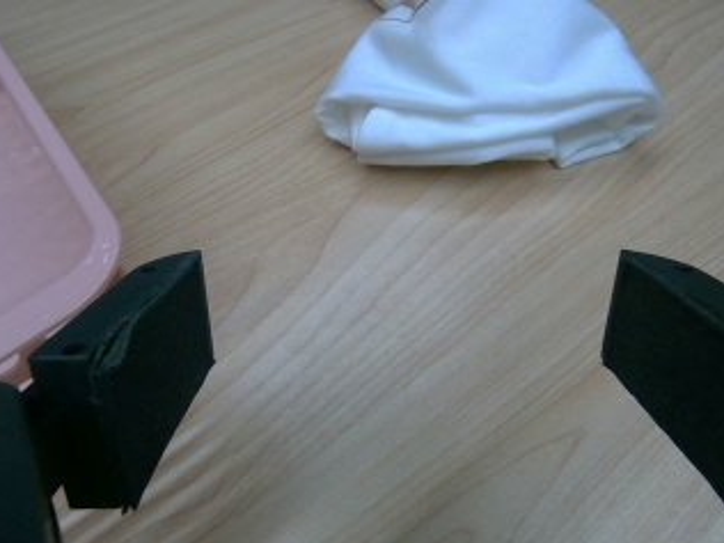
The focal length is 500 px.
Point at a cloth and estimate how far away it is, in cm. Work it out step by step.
Location: (475, 83)
Opposite edges: (333, 83), (651, 83)
Size in the image = 651 - 333 = 318 px
Real size: about 14.1 cm
Distance from the camera = focal length * real size / size in the image = 500 * 14.1 / 318 = 22.2 cm
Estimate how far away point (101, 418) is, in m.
0.07
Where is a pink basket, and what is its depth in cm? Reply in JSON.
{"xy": [3, 232], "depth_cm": 22.6}
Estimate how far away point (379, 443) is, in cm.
16.4
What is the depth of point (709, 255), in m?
0.20
